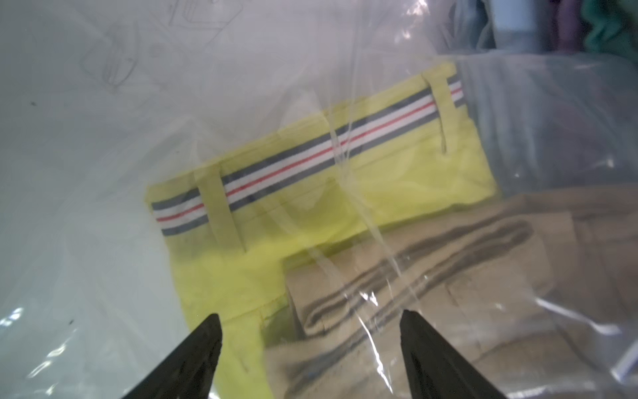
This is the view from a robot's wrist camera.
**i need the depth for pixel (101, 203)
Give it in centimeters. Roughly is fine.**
About 15 cm.

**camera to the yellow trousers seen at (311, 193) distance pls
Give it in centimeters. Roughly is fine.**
About 16 cm.

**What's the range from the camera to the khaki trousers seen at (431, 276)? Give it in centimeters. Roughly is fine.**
About 15 cm.

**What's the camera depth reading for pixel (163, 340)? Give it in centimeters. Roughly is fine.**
About 16 cm.

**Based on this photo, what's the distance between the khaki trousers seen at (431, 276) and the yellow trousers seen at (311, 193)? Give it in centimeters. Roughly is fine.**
About 10 cm.

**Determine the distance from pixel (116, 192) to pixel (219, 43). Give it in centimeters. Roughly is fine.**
About 12 cm.

